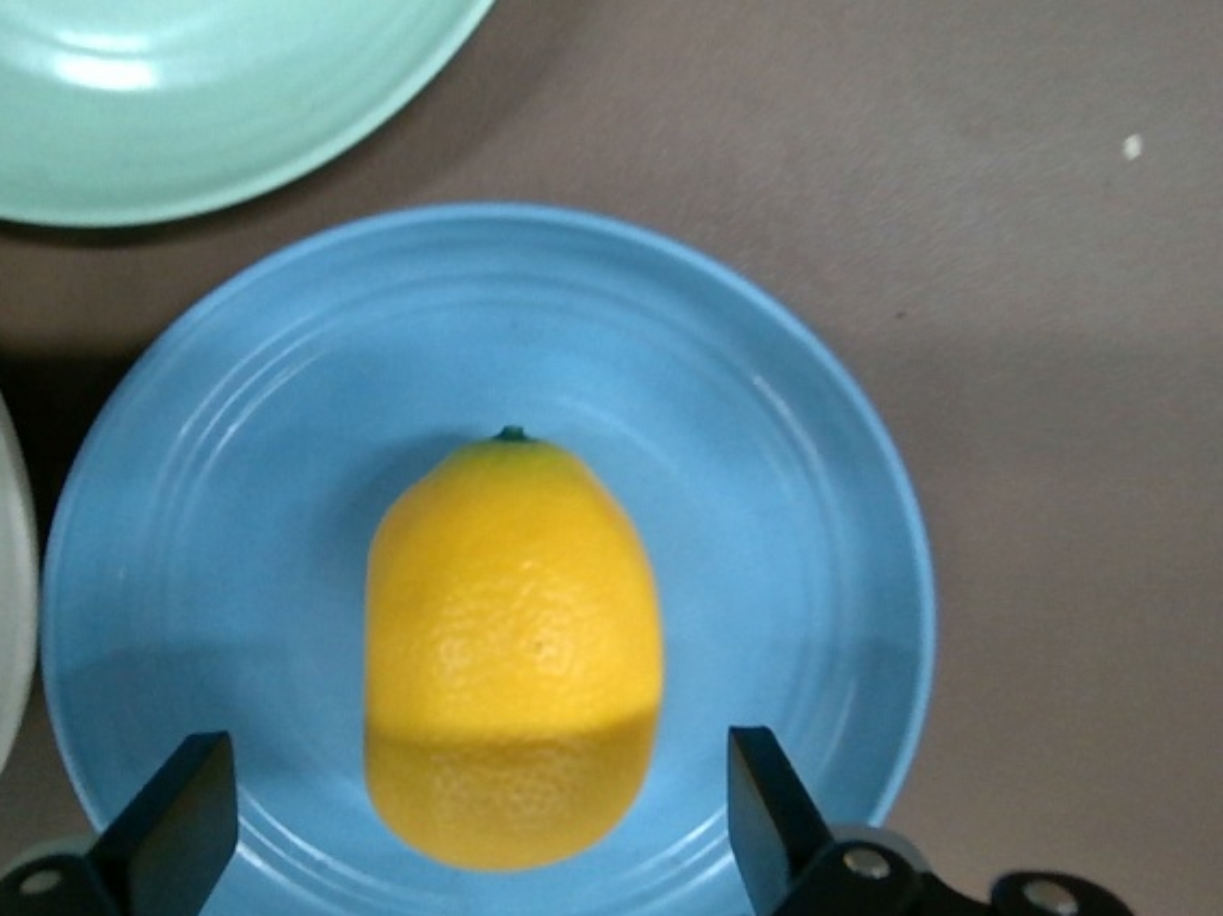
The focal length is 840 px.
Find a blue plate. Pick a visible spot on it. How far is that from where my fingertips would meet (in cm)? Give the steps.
Where the fingertips would meet: pixel (482, 744), depth ~ 16.4 cm
Blue plate: pixel (791, 569), depth ~ 19.8 cm
Ahead = object depth - fingertip depth = 19.8 - 16.4 = 3.4 cm
Right of the fingertips ~ 7.1 cm
Down from the fingertips ~ -2.9 cm
Distance = sqrt(ahead**2 + right**2 + down**2) = sqrt(3.4**2 + 7.1**2 + (-2.9)**2) = 8.4 cm
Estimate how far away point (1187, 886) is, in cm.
22.5
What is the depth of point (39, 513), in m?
0.206
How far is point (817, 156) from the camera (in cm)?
19.1
